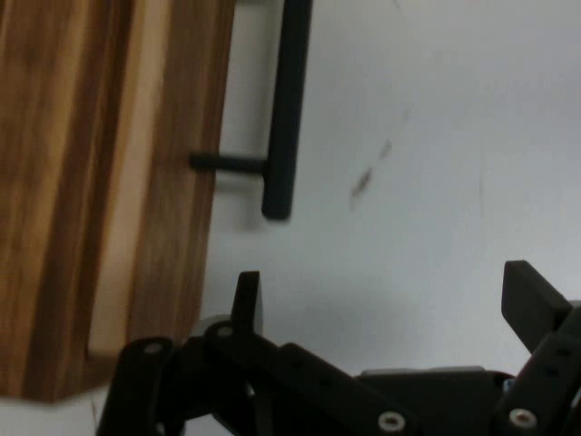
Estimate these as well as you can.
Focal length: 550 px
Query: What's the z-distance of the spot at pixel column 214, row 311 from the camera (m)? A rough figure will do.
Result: 0.34 metres
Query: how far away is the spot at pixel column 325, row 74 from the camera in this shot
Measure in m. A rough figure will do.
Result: 0.35 metres
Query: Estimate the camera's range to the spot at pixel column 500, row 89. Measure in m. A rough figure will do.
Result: 0.34 metres
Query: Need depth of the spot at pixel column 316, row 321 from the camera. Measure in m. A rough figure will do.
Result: 0.33 metres
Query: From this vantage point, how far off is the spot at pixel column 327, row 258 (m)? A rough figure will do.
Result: 0.33 metres
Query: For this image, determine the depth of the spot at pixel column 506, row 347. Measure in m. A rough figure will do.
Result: 0.31 metres
